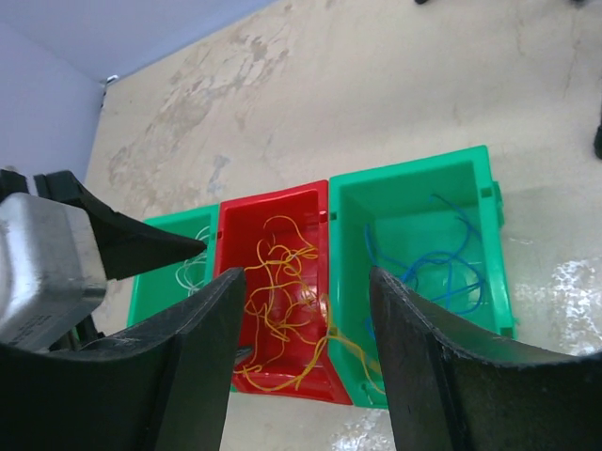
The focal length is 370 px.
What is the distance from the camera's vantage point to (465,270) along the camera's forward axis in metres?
0.30

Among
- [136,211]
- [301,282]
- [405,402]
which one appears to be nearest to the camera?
[405,402]

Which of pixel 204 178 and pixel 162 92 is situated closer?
pixel 204 178

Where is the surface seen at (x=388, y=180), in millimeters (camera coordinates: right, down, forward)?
(61, -39, 284)

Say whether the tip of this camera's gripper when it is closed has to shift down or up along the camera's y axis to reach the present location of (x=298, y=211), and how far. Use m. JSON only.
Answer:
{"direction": "up", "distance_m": 0.036}

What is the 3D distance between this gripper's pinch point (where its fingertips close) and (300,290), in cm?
23.2

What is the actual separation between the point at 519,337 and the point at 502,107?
19.8 cm

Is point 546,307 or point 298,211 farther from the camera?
point 298,211

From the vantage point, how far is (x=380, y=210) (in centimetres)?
33.5

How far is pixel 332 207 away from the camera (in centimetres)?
29.6

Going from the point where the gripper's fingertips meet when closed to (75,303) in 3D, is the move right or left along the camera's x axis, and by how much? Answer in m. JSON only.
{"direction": "left", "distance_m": 0.082}

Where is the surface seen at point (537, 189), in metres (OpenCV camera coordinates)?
(0.184, -0.034, 0.295)

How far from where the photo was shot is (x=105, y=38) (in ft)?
2.21

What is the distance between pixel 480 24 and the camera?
0.36m

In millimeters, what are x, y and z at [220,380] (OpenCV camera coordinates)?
(-26, 44, 110)

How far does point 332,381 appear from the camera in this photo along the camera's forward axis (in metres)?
0.28

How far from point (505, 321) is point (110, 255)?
24.7cm

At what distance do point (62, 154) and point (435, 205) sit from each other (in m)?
0.72

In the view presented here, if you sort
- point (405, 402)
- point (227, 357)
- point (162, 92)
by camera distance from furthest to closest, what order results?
point (162, 92), point (227, 357), point (405, 402)

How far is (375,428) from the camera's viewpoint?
1.017ft

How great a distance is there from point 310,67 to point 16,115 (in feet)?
1.85

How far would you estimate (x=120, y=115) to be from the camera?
684 mm

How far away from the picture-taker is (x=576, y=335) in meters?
0.26

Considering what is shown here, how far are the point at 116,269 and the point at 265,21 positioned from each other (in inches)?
17.36

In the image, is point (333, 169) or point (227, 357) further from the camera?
point (333, 169)

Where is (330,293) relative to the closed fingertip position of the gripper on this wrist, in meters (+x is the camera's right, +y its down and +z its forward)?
(0.018, 0.029, 0.128)

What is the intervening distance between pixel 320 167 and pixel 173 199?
24.2 cm
